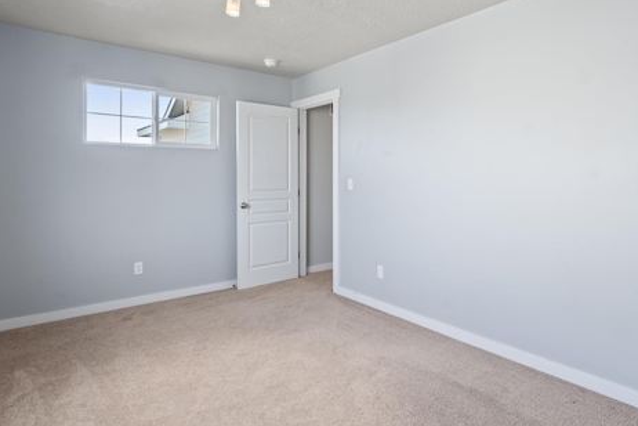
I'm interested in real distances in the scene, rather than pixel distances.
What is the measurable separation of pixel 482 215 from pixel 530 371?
42.4 inches

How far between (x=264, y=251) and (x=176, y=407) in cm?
261

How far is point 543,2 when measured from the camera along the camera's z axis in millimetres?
2492

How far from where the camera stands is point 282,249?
5.15 m

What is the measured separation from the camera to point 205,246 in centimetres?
478

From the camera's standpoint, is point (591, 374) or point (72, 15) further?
point (72, 15)

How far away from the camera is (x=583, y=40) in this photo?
2310mm

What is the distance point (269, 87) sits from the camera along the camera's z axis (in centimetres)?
508

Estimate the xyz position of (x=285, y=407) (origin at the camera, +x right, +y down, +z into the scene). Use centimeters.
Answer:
(-17, 105, 241)

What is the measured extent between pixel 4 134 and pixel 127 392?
2474 millimetres

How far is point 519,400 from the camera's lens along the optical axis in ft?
7.67

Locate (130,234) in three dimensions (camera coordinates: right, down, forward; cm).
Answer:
(-181, 19, 432)

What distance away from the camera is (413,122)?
11.6ft

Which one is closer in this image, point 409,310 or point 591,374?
point 591,374

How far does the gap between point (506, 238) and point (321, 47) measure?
7.97 feet

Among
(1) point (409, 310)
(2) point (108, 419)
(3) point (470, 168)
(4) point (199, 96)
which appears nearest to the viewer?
(2) point (108, 419)

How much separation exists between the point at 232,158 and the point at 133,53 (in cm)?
143

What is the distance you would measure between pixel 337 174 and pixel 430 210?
1.35 meters

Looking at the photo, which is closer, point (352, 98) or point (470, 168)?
point (470, 168)

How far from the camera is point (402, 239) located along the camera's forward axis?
3754 millimetres

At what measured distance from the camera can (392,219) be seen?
12.6 feet

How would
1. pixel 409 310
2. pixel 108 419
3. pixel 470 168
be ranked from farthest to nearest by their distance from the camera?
pixel 409 310, pixel 470 168, pixel 108 419

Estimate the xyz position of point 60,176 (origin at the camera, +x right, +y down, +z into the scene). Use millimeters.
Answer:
(-2263, -341, 3947)
